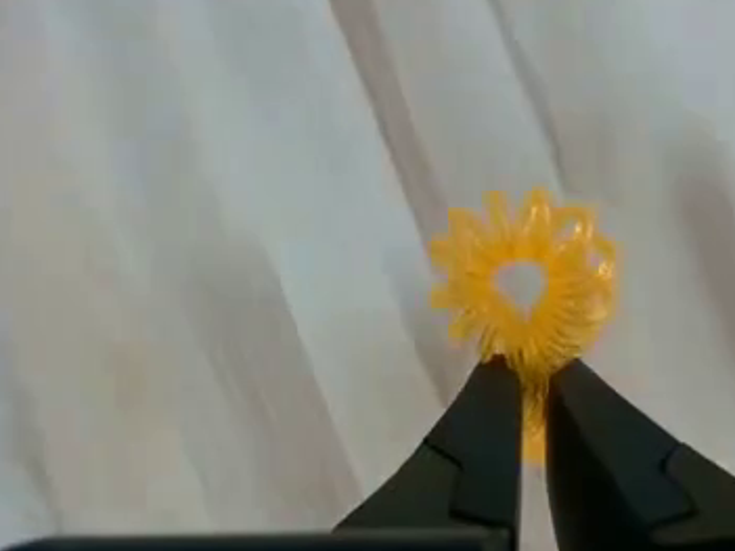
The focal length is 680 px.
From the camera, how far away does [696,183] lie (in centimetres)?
17.6

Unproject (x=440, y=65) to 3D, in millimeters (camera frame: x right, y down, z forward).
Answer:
(21, -60, 194)

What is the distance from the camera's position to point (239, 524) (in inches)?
8.04

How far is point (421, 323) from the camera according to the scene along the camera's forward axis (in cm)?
19.3

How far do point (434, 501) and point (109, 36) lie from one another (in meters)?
0.20

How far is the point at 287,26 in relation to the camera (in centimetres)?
20.5

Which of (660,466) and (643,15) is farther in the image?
(643,15)

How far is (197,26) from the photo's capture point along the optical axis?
21.1 cm

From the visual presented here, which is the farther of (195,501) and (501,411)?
(195,501)

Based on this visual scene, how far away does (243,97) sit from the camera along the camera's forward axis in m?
0.21

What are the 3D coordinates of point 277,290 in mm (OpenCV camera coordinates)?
(-25, 4, 203)

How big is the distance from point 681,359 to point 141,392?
0.511ft

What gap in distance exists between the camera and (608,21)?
0.600 ft

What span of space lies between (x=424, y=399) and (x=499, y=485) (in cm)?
12.8

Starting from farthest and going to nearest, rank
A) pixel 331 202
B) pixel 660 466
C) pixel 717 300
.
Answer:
pixel 331 202, pixel 717 300, pixel 660 466

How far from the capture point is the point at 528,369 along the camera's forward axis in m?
0.10

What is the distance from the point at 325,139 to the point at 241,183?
0.091ft
